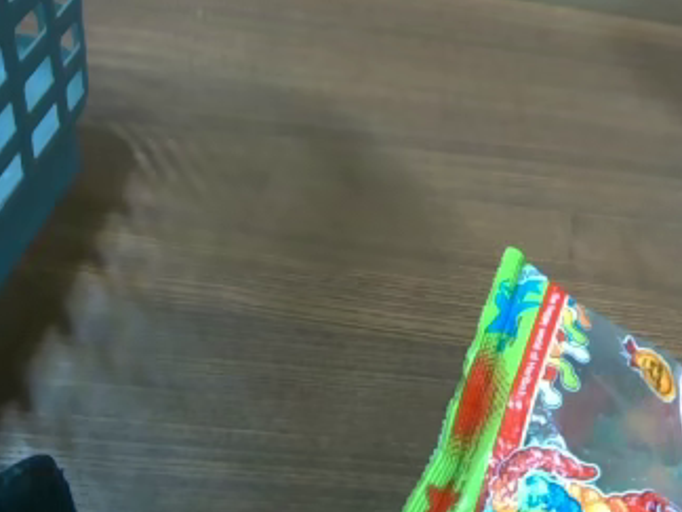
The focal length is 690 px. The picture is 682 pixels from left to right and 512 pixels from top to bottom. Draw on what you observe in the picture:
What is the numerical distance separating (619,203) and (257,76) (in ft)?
0.80

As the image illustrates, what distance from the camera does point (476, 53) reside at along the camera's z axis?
49.6 cm

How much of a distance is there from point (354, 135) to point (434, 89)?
8.1cm

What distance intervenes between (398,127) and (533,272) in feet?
0.56

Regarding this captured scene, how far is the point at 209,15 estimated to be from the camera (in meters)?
0.51

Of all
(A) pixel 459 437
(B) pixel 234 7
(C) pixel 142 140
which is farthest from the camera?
(B) pixel 234 7

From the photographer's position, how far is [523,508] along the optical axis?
210mm

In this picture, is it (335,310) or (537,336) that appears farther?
(335,310)

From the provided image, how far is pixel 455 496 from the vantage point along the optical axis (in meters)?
0.22

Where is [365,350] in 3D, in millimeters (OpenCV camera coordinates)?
(11, 41, 295)

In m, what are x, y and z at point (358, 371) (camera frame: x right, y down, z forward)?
(0.008, 0.048, 0.288)

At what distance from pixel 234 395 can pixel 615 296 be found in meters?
0.19

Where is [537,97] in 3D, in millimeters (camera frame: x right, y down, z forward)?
(135, -109, 456)

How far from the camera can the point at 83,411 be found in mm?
272

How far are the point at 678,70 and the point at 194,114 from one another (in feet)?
1.18

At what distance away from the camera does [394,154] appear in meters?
0.40

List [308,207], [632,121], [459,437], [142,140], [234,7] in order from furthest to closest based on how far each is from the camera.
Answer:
[234,7] > [632,121] > [142,140] > [308,207] > [459,437]

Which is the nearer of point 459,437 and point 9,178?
point 459,437

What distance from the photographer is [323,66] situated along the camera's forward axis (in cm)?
47.0

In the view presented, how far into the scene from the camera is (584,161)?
1.327ft

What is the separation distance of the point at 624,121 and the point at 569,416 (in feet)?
0.91

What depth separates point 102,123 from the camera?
16.10 inches
